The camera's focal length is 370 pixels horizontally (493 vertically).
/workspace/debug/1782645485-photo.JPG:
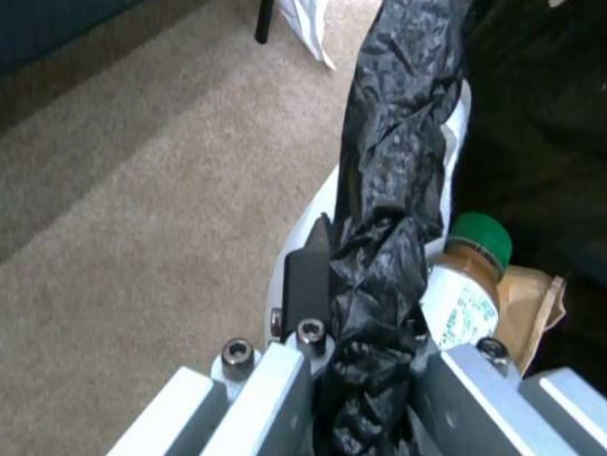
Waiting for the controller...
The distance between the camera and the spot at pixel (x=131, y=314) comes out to 44 centimeters.
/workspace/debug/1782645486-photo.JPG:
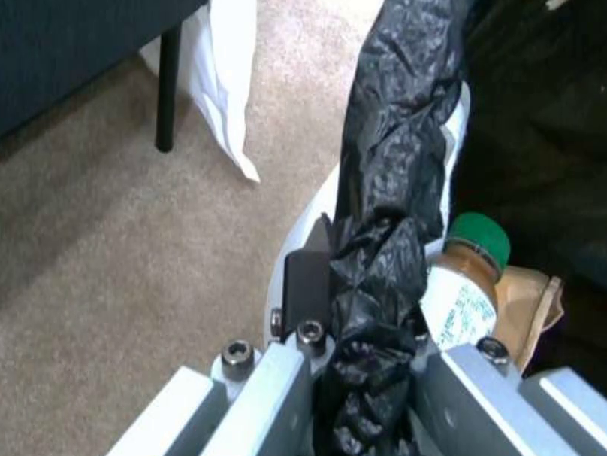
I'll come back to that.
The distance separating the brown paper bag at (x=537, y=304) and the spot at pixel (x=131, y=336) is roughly 42 centimeters.
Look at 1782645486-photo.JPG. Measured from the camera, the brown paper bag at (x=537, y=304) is 26 centimeters away.
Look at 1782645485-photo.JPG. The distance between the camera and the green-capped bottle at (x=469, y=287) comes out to 22 centimeters.
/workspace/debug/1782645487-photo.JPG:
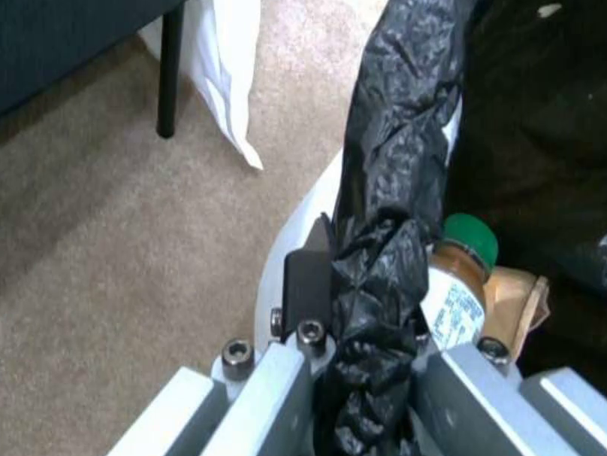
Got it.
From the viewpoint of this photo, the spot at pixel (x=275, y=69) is 72 centimeters away.
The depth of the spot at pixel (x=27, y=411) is 36 centimeters.
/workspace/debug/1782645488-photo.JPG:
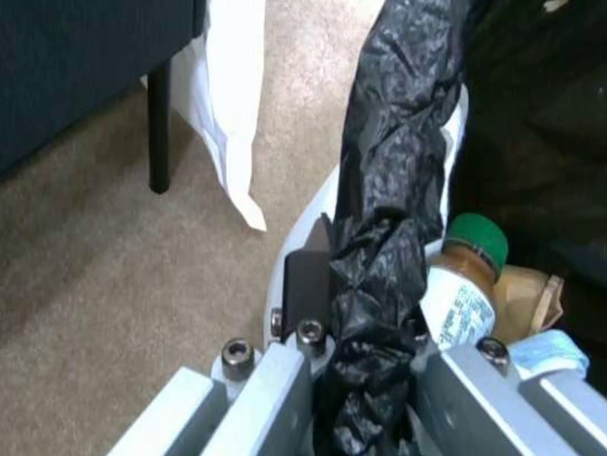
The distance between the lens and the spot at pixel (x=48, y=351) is 38 centimeters.
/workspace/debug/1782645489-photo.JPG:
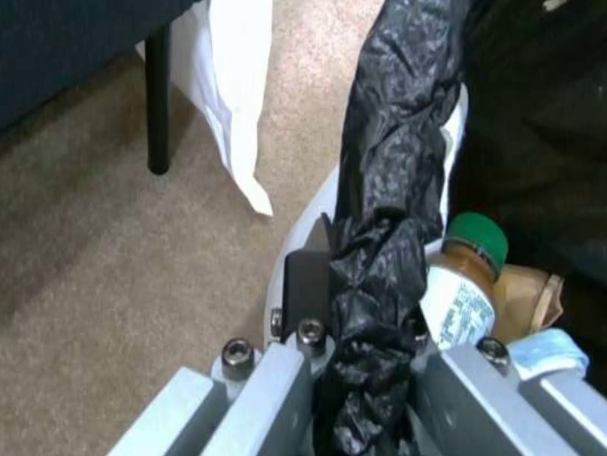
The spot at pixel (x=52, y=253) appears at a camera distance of 39 centimeters.
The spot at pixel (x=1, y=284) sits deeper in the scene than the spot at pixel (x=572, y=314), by 13 centimeters.
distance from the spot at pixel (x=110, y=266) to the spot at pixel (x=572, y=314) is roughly 42 centimeters
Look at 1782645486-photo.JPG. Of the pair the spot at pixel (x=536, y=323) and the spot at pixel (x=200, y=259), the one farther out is the spot at pixel (x=200, y=259).
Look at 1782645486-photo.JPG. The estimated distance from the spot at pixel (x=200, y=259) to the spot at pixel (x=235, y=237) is 6 centimeters.
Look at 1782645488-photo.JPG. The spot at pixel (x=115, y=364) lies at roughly 40 centimeters from the camera.
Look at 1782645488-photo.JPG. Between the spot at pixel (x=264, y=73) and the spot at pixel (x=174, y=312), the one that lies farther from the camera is the spot at pixel (x=264, y=73).
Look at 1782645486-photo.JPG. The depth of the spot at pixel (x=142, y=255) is 48 centimeters.
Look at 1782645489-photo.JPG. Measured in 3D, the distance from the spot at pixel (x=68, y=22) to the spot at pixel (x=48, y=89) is 4 centimeters.
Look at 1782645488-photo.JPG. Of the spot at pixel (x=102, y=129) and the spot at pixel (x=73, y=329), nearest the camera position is the spot at pixel (x=73, y=329).
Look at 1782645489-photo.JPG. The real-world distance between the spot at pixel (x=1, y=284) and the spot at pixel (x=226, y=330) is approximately 23 centimeters.
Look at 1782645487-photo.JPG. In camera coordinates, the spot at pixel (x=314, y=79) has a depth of 76 centimeters.
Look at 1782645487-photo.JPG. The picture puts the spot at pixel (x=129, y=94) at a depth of 56 centimeters.
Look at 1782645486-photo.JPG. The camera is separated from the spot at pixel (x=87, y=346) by 41 centimeters.
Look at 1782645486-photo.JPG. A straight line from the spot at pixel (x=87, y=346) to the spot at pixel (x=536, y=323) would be 44 centimeters long.
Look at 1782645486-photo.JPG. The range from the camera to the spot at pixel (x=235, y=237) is 55 centimeters.
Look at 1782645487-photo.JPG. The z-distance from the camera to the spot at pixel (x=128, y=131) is 53 centimeters.
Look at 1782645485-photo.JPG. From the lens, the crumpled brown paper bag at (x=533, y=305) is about 24 centimeters away.
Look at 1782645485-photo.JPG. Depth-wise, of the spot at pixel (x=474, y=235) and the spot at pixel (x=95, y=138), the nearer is the spot at pixel (x=474, y=235).
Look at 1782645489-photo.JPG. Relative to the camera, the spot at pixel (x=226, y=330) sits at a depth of 42 centimeters.
